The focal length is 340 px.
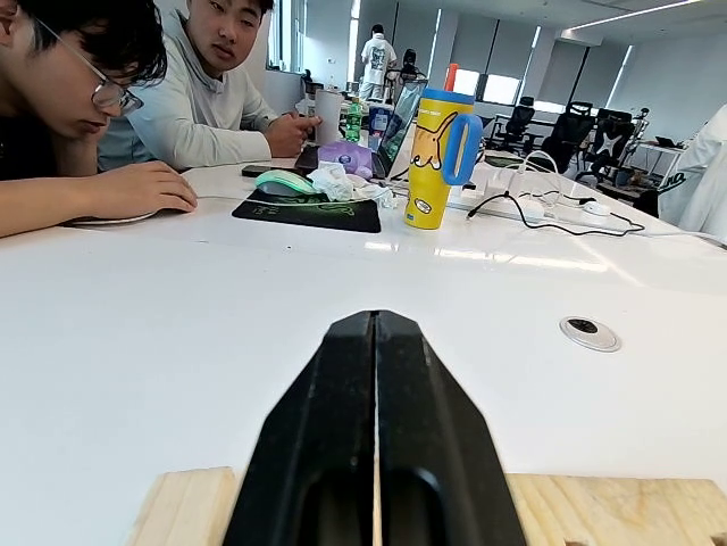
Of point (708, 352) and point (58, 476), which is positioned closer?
point (58, 476)

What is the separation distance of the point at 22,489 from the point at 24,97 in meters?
0.537

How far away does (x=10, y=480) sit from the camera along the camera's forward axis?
0.171 m

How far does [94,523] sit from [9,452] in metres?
0.073

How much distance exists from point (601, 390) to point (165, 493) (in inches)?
12.58

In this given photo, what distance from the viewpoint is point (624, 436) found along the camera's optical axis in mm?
253

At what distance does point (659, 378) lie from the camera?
1.044 feet

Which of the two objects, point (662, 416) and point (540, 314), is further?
point (540, 314)

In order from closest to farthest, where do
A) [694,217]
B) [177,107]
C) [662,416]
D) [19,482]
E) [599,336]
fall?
[19,482] → [662,416] → [599,336] → [177,107] → [694,217]

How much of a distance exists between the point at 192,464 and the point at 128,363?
0.352 ft

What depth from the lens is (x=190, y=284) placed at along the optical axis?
353 millimetres

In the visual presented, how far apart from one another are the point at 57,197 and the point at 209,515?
45.5cm

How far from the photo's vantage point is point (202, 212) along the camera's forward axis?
21.39 inches

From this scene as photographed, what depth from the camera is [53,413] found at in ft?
0.683

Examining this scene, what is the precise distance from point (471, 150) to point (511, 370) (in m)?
0.350

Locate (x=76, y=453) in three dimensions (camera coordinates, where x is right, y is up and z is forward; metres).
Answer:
(-0.163, -0.086, 0.190)

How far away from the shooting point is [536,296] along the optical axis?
0.432 metres

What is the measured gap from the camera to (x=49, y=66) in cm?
41.6

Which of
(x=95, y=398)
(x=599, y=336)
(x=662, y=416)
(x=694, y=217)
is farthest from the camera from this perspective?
(x=694, y=217)

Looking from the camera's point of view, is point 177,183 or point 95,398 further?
point 177,183

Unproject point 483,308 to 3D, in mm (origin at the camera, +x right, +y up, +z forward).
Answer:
(127, -12, 388)

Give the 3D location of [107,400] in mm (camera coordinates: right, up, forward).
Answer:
(-170, -66, 222)

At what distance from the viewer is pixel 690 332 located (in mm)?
399
